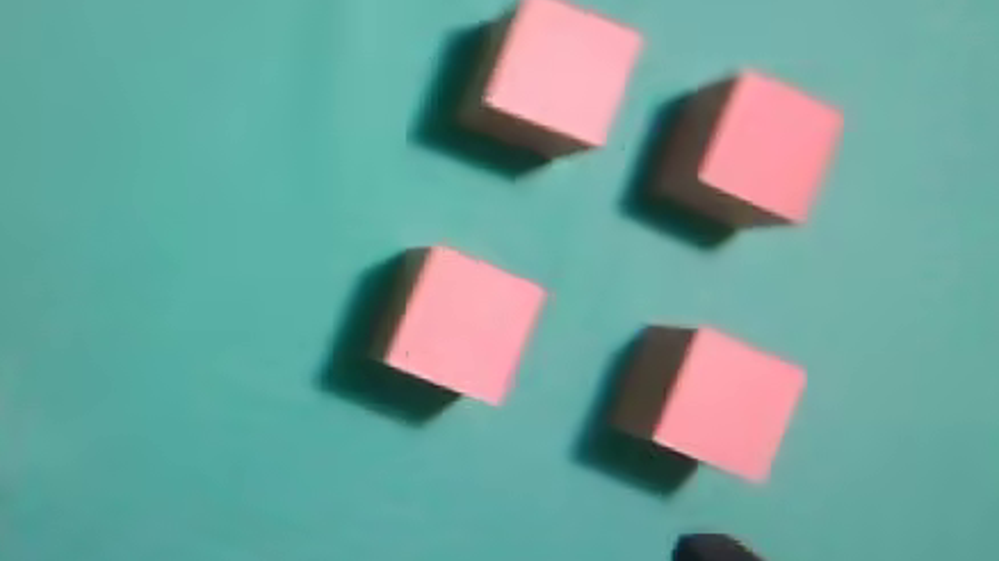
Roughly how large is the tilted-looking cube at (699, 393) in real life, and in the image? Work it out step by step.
Actual size ≈ 4.0 cm
Edge pixels: (630, 365), (786, 428)
Apparent size = √((786 − 630)² + (428 − 365)²) = 168 px
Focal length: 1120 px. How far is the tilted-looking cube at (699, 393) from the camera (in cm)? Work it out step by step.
Distance = focal length × actual size ÷ apparent size = 1120 × 4.0 ÷ 168 = 26.7 cm
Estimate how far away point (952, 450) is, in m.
0.312
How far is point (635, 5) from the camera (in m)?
0.299
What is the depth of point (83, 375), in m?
0.279
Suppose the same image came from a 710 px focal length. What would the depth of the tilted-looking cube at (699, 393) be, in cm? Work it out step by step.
Distance = focal length × actual size ÷ apparent size = 710 × 4.0 ÷ 168 = 16.9 cm
